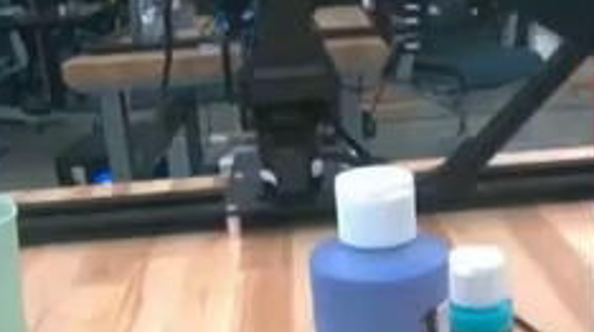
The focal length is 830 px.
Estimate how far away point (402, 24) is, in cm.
236.9
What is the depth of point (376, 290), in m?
0.27
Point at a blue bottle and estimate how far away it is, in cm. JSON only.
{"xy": [382, 264], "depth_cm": 26.9}
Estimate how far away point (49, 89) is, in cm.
425.9
